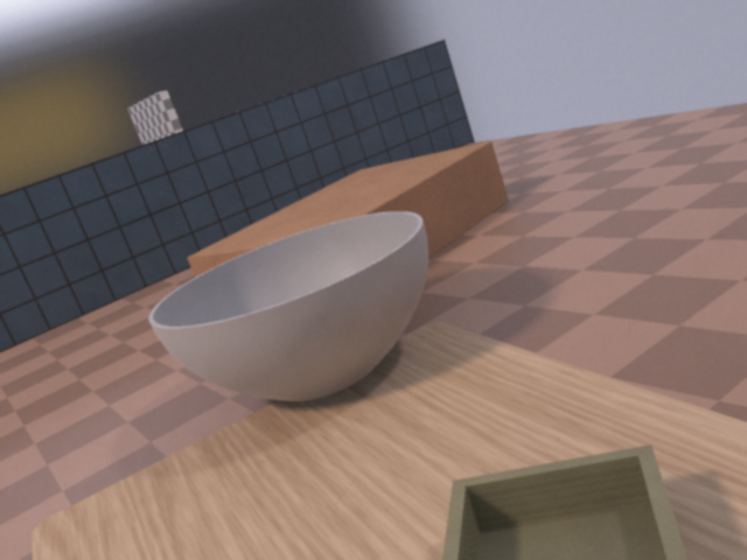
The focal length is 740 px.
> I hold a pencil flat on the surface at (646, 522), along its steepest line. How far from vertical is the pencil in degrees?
90°
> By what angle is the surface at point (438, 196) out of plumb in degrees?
0°
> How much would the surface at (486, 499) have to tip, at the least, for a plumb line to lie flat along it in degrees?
0°
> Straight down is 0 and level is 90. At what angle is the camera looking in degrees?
75°
